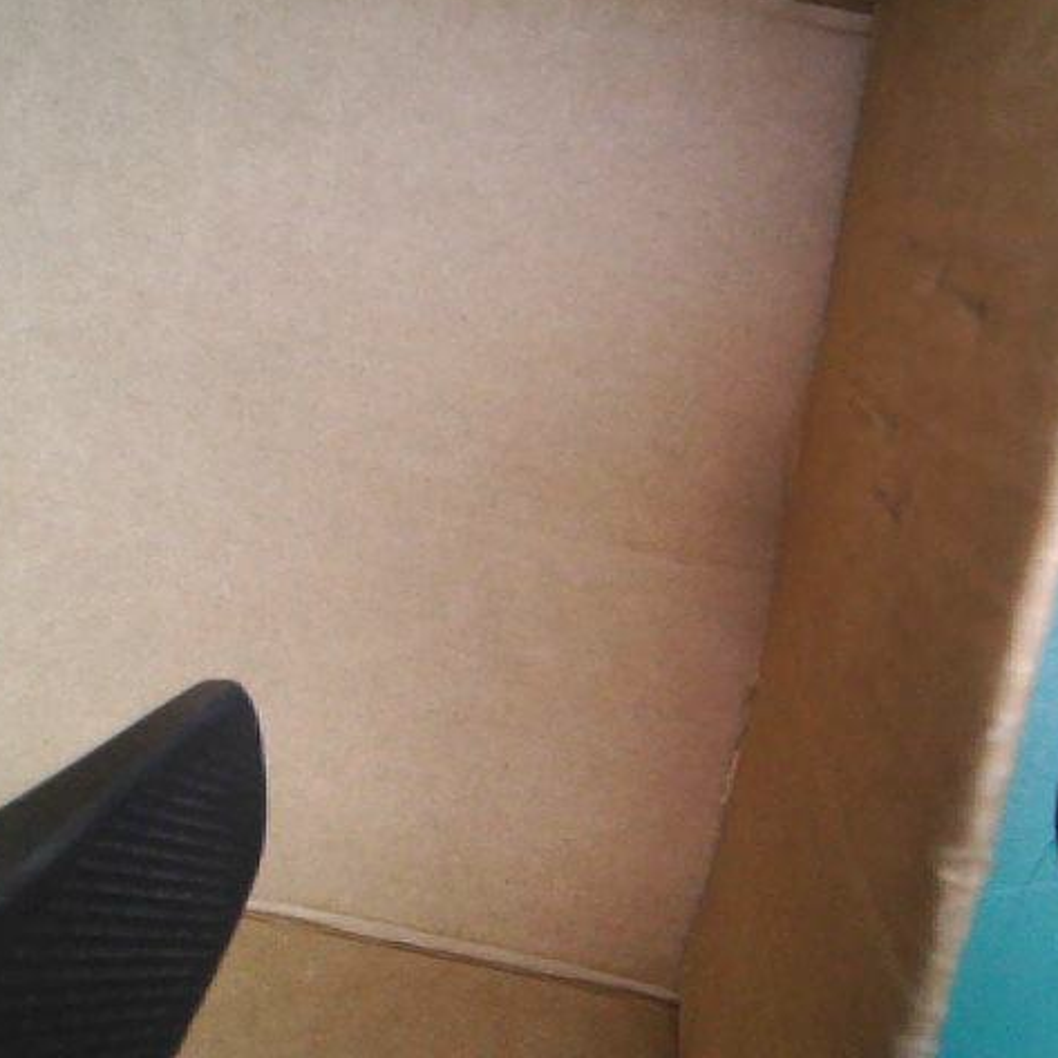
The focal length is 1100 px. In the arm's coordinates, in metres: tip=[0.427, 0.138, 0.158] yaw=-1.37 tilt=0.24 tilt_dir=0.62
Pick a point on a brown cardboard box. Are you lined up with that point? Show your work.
Brown cardboard box: at (383, 341)
Spot straight below the gripper: (694, 590)
Offset right in the image ≈ -0.055 m
Offset up in the image ≈ 0.042 m
Image right, in the arm's axes = (cos(yaw), sin(yaw)) = (cos(-1.37), sin(-1.37)) = (0.199, -0.980)
Image up, in the arm's axes = (-sin(yaw), cos(yaw)) = (0.980, 0.199)
Move = offset right × image right + offset up × image up = -0.055 × (0.199, -0.980) + 0.042 × (0.980, 0.199) = (0.030, 0.062) m
Goal = tip + move = (0.427, 0.138) + (0.030, 0.062) = (0.457, 0.200) m
Length of the move = √(0.030² + 0.062²) = 0.069 m
Lined up (within 0.02 m)? 0.069 ≥ 0.02, so no
